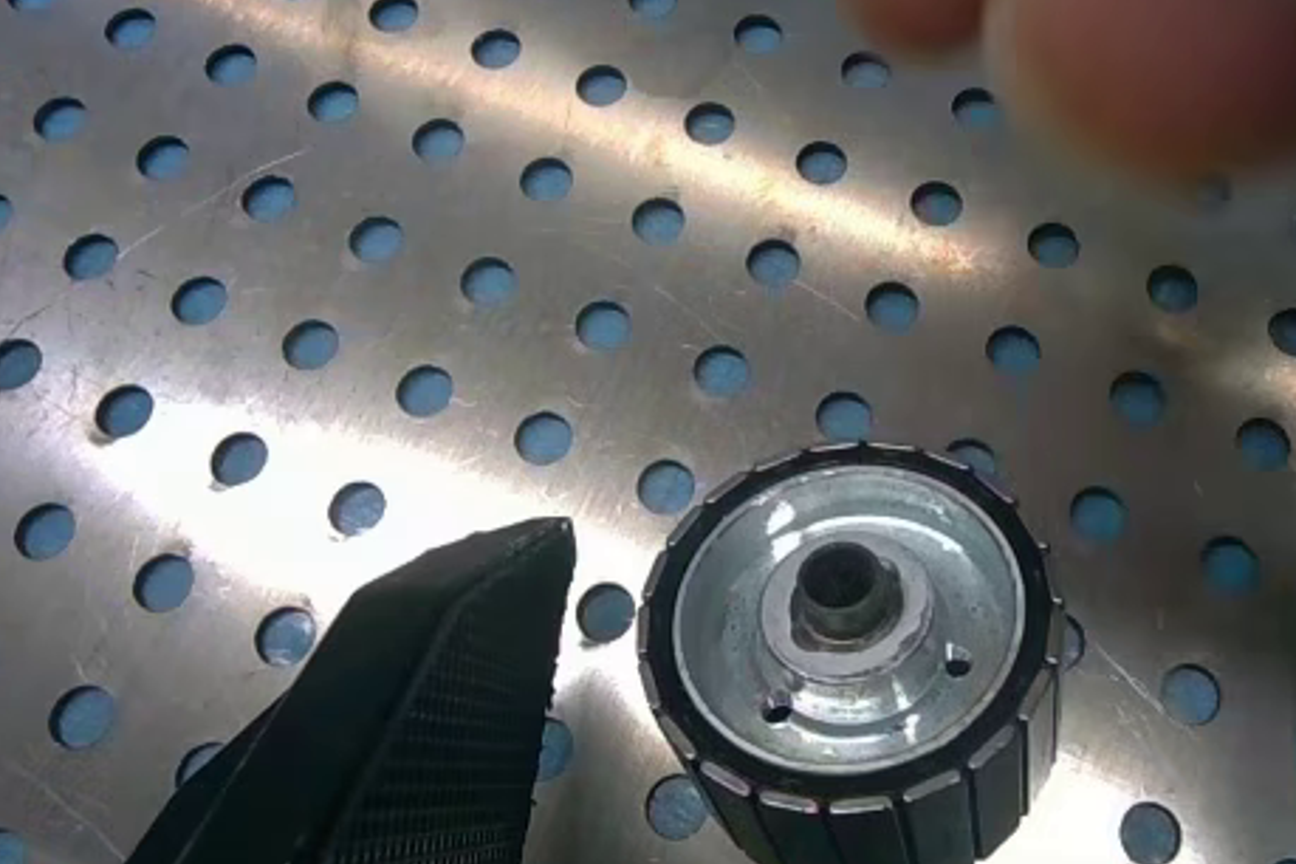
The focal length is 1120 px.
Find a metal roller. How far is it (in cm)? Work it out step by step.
Location: (851, 707)
Endpoints: (752, 469), (981, 858)
Span in pixels = sqrt((981 - 752)**2 + (858 - 469)**2) = 451 px
Real span ~ 4.0 cm
Depth = focal length * real span / span in pixels = 1120 * 4.0 / 451 = 9.9 cm
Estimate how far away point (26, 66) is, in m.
0.158
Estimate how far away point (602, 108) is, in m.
0.152
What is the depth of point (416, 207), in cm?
14.6
